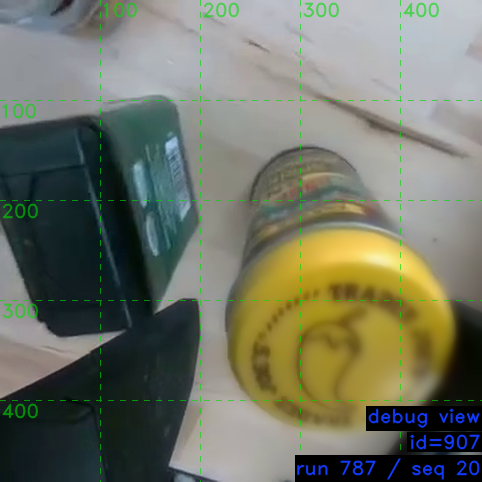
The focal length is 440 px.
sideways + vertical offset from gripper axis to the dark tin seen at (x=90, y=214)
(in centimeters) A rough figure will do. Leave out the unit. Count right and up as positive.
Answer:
-6, 2
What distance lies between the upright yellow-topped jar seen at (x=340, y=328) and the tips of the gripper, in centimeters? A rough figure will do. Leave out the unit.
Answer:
2
